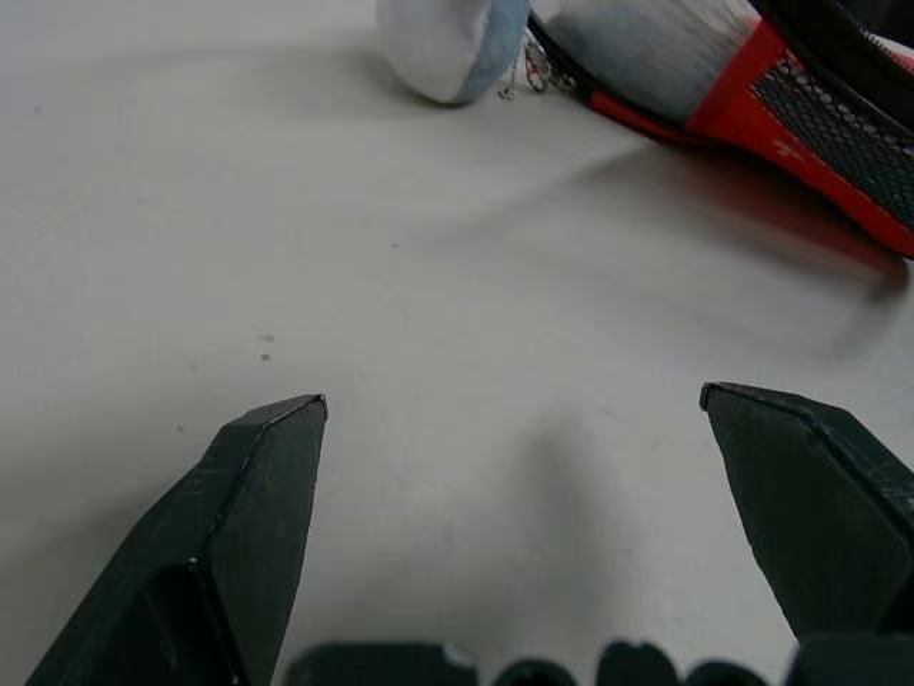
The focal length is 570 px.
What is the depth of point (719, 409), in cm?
10.0
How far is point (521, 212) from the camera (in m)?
0.21
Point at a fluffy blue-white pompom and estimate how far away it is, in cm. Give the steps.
Pixel: (452, 49)
Endpoints: (384, 52), (517, 52)
Apparent size = 517 - 384 = 133 px
True size ≈ 5.6 cm
Distance from the camera = focal length × true size / apparent size = 570 × 5.6 / 133 = 24.0 cm
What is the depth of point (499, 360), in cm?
15.5
